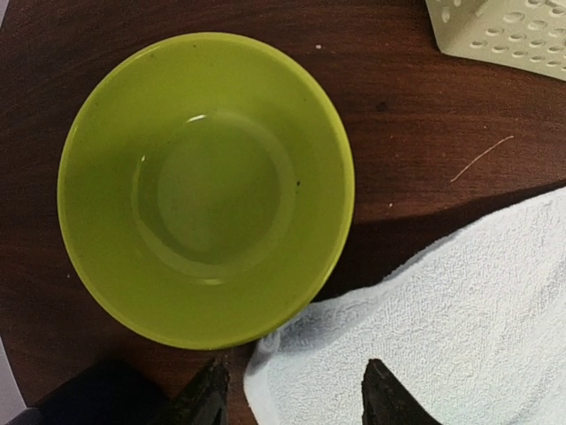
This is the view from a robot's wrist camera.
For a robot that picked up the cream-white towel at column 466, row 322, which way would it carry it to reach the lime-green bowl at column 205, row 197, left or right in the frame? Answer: left
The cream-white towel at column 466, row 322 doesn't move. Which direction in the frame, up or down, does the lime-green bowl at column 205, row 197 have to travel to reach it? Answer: down
